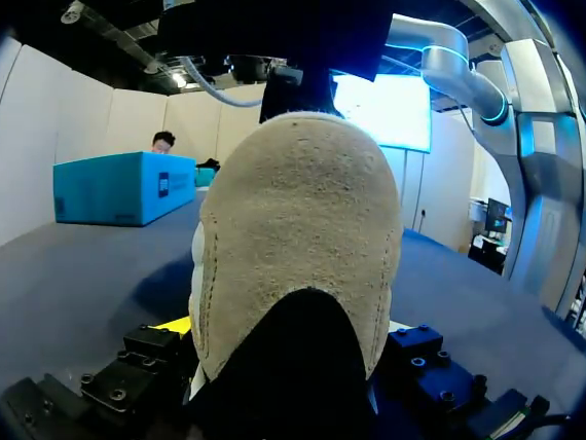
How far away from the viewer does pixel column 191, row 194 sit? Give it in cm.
Looks like 64.8 cm.
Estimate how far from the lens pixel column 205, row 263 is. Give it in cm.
I'd say 6.8 cm.
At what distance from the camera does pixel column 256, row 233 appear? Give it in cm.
Approximately 6.8 cm.
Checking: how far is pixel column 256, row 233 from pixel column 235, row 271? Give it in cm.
Best guess: 1.4 cm.
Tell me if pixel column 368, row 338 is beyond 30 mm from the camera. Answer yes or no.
yes
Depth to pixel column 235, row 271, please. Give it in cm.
Maybe 6.7 cm.
